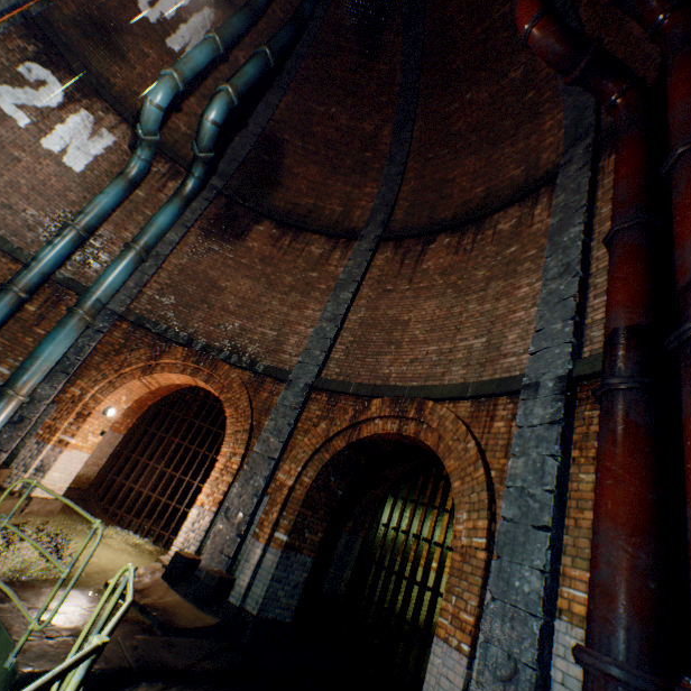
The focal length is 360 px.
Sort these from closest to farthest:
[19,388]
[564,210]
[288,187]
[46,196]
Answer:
[564,210] < [19,388] < [46,196] < [288,187]

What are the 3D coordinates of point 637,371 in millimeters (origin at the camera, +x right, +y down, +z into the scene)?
(2543, 231, 3101)

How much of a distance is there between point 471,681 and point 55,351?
9595 mm

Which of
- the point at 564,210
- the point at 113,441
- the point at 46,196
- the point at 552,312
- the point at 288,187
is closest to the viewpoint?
the point at 552,312

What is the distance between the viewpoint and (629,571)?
2.43 metres

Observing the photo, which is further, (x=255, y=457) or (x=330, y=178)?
(x=330, y=178)

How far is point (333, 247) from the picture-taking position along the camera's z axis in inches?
435

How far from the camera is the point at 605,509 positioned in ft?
8.94

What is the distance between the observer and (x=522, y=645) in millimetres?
3266

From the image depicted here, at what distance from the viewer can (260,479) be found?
7397mm

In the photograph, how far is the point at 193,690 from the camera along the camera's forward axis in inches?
176

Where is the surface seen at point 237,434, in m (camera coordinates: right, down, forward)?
(-2.47, 2.04, 8.21)

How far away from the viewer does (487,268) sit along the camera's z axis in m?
7.54

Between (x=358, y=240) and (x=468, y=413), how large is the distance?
6671 mm

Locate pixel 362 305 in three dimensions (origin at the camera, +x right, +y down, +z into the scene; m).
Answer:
(0.45, -1.04, 9.41)

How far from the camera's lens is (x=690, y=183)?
3.20 m

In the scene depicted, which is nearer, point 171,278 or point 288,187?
point 171,278

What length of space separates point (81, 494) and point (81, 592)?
5.85 m

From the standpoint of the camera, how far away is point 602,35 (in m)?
7.51

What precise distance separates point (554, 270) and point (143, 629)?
794 centimetres

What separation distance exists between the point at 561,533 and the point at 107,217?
11.9m

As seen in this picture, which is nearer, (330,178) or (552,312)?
(552,312)

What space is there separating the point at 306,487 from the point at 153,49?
13166 mm
